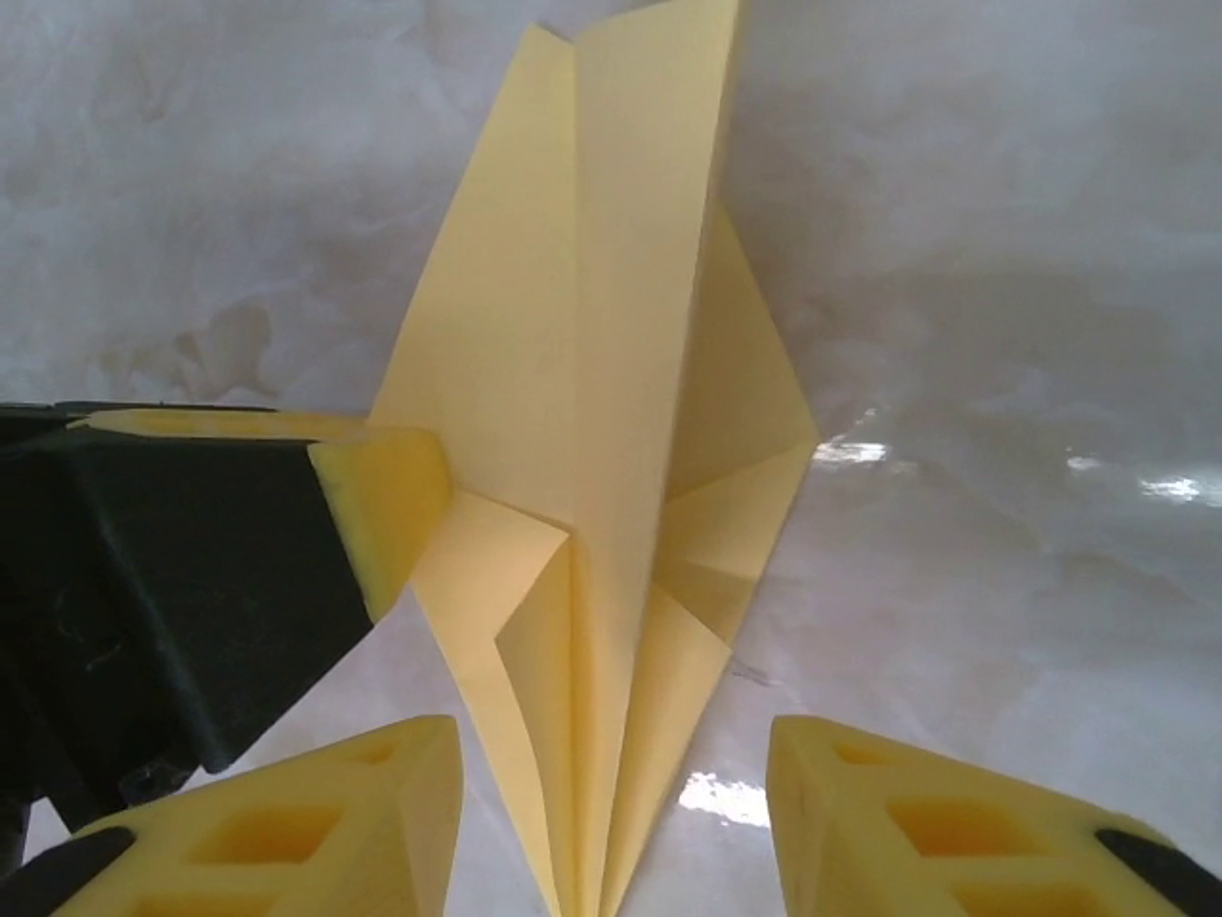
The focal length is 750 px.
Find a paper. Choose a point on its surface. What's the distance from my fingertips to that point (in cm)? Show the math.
Where the fingertips would meet: pixel (616, 750), depth ≈ 9.3 cm
Paper: pixel (592, 362), depth ≈ 16.5 cm
Forward = object depth - fingertip depth = 16.5 - 9.3 = 7.2 cm
Right of the fingertips ≈ -0.5 cm
Down from the fingertips ≈ -5.8 cm
Straight-line distance = √(forward² + right² + down²) = √(7.2² + (-0.5)² + (-5.8)²) = 9.3 cm
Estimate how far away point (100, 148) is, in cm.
23.0
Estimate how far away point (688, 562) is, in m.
0.155
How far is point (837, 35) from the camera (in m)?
0.142
